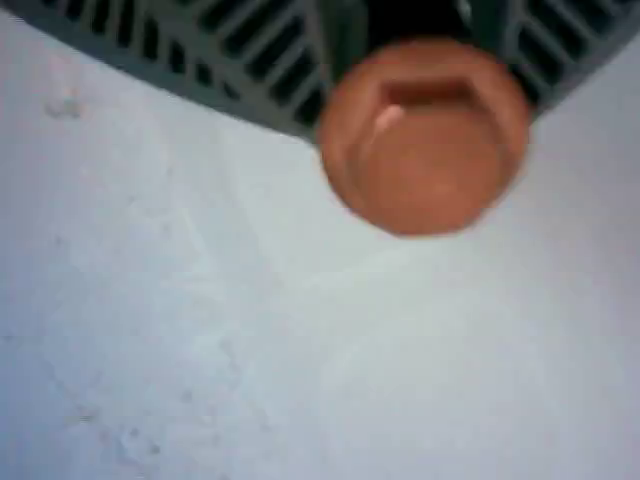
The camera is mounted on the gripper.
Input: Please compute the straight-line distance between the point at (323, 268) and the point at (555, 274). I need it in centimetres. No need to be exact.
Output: ~12 cm
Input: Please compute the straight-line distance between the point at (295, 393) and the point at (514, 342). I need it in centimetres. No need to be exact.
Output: ~12 cm
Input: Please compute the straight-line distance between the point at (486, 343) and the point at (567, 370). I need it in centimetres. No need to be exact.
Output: ~5 cm
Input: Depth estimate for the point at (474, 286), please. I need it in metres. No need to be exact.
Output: That's 0.24 m.
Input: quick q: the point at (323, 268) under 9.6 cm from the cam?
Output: nope
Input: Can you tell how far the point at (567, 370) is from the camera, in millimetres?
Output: Roughly 245 mm from the viewpoint.
